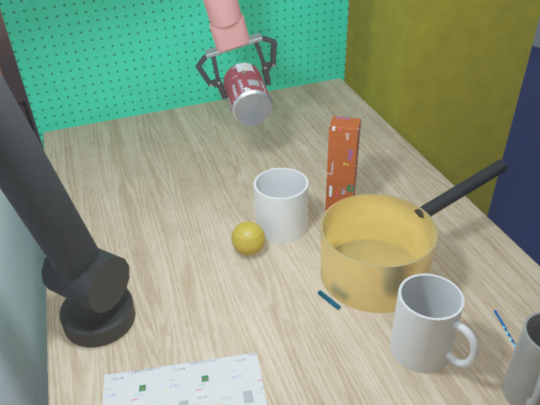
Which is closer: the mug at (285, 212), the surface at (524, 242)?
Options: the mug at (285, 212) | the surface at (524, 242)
the mug at (285, 212)
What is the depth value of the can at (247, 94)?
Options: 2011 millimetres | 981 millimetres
981 millimetres
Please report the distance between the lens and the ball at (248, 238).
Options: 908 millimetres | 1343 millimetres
908 millimetres
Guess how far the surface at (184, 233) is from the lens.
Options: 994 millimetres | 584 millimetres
994 millimetres
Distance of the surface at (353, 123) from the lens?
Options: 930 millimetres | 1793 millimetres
930 millimetres
